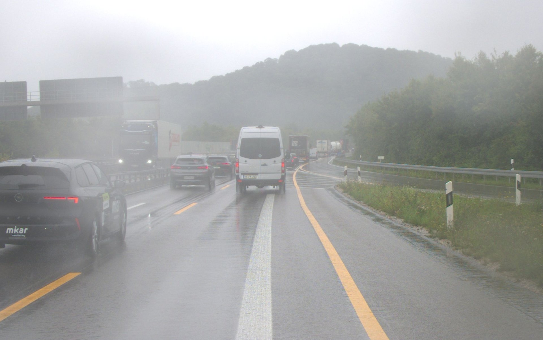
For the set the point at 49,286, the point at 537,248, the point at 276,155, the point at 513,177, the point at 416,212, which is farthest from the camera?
the point at 513,177

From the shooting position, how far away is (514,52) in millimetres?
70958

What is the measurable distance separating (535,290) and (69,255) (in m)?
5.86

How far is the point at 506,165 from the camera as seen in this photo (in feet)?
193

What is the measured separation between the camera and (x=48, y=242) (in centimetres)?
1260

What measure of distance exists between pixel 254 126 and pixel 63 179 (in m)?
24.9

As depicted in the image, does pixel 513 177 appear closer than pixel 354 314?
No

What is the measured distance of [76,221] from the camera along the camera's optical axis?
41.9 feet

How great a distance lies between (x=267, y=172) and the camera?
3723 cm

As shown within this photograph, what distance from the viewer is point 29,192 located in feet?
41.6

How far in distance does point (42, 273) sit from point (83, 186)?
1252 millimetres

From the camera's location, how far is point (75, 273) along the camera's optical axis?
12533 mm

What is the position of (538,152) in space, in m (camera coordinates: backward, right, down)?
(-54.13, 15.04, -0.76)

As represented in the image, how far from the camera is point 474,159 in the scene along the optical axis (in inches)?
2627

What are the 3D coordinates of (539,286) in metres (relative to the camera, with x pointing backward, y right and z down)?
(-11.53, 3.21, 1.41)

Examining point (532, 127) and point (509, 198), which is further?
point (532, 127)

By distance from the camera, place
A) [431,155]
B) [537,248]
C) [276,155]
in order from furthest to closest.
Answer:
[431,155] → [276,155] → [537,248]

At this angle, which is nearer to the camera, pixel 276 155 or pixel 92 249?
pixel 92 249

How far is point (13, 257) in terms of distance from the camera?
41.3ft

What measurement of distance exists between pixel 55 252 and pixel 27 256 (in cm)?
37

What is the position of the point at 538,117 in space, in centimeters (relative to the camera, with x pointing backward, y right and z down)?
(-5889, 1635, -294)

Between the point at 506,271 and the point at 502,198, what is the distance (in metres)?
17.5

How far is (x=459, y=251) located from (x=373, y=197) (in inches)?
579
